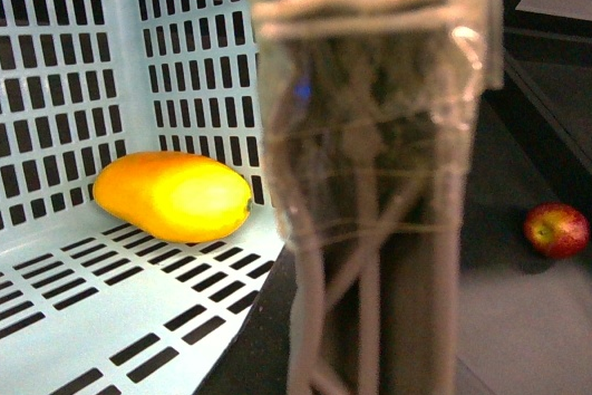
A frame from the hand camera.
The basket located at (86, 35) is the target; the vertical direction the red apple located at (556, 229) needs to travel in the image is up.
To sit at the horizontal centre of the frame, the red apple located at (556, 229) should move left.
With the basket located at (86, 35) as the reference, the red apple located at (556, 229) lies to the right in the picture.
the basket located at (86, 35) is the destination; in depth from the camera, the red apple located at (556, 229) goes closer
